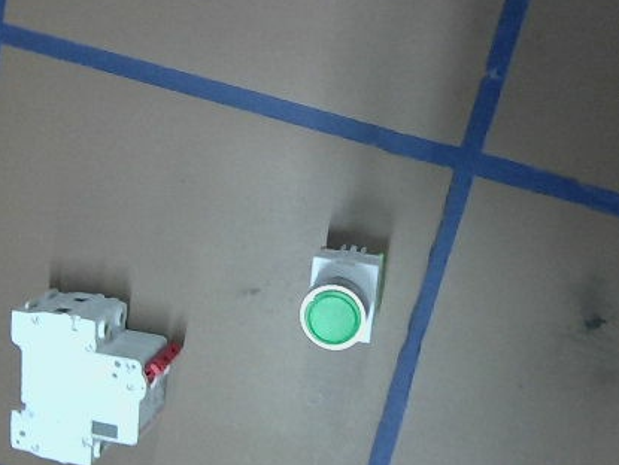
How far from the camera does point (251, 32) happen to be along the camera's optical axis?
32.5 cm

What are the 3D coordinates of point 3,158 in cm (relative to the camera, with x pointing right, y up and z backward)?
(-15.5, 3.7, -36.0)

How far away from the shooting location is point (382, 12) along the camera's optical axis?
31.3cm

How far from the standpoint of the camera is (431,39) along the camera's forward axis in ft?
1.021

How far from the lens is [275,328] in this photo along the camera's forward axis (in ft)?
1.151

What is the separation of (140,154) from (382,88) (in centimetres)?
12.3

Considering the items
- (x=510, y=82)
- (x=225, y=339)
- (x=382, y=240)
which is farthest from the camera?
(x=225, y=339)

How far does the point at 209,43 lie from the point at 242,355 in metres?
0.155

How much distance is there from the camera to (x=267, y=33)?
1.063 ft

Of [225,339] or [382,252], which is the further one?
[225,339]

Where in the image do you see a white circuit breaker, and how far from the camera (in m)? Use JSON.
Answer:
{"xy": [76, 383], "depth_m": 0.330}

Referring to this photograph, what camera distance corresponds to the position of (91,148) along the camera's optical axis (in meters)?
0.350

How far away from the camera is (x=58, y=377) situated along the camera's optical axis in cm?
33.0

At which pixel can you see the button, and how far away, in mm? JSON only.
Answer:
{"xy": [340, 310], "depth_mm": 283}

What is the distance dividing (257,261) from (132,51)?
0.117 m

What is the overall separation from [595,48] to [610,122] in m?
0.033

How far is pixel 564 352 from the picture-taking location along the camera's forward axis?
326 millimetres

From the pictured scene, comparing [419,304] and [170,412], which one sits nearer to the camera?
[419,304]

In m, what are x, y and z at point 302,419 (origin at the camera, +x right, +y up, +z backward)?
(-0.004, -0.098, -0.358)
